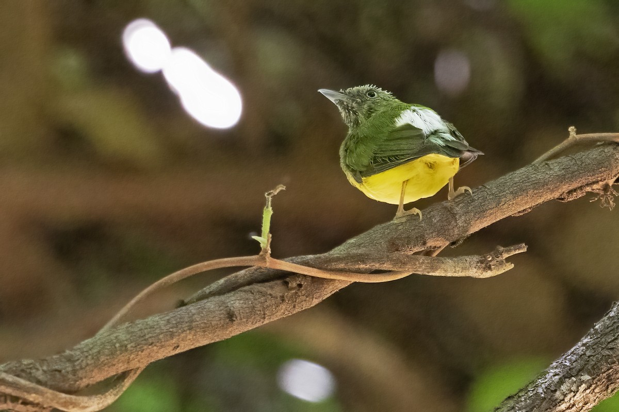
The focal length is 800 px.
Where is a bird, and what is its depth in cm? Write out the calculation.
Location: (397, 148)
Endpoints: (318, 90), (471, 193)
Span in the image = √((471 - 318)² + (193 - 90)²) = 184 px
Physical span ≈ 8.8 cm
Depth = focal length × physical span / span in the image = 800 × 8.8 / 184 = 38.3 cm
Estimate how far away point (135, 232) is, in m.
0.434
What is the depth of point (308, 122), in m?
0.465
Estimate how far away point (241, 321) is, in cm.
31.9
